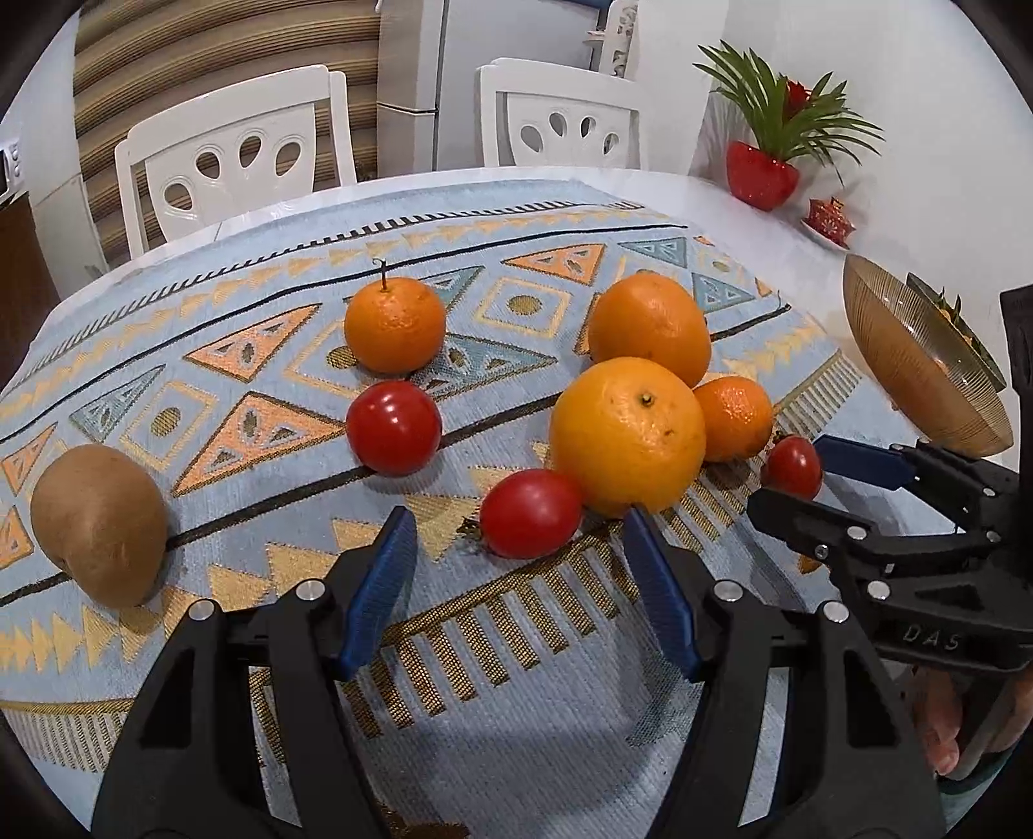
To reach the round tomato at <791, 470>, the red tomato at <392, 421> would have to move horizontally in the image, toward the right.
The depth of the round tomato at <791, 470> relative to the patterned cloth at <518, 703>, from the camera's perspective: farther.
direction to move the patterned cloth at <518, 703> to reach the round tomato at <791, 470>, left or right: right
The round tomato at <791, 470> is the target; the vertical direction the patterned cloth at <518, 703> needs to travel in the image is up.
